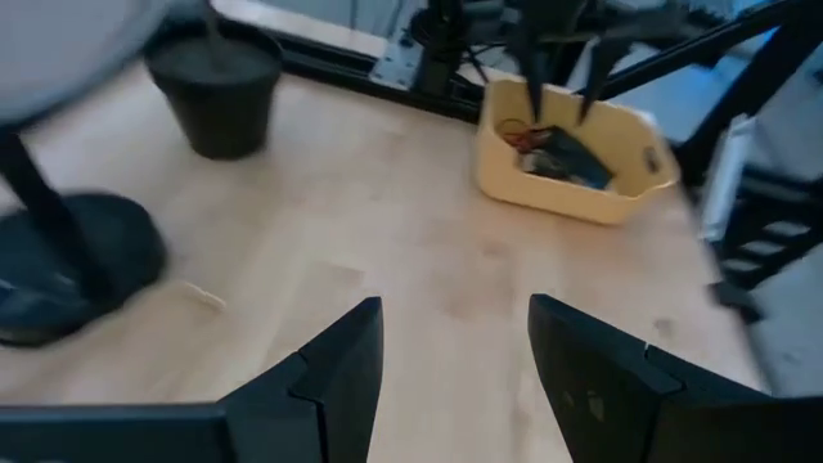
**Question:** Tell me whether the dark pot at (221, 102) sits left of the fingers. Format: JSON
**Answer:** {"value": true}

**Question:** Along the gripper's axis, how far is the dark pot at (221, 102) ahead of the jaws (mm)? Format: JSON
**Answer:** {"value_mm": 283}

